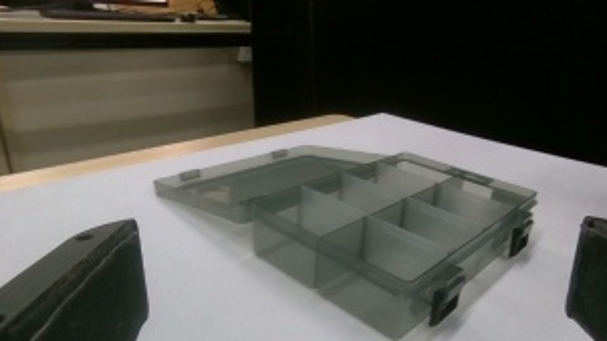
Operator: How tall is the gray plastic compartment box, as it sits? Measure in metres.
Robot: The gray plastic compartment box stands 0.042 m high.
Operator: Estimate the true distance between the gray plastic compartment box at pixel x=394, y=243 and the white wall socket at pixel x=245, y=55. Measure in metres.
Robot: The direct distance between the gray plastic compartment box at pixel x=394, y=243 and the white wall socket at pixel x=245, y=55 works out to 1.811 m.
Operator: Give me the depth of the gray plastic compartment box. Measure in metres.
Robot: The gray plastic compartment box lies at roughly 0.283 m from the camera.
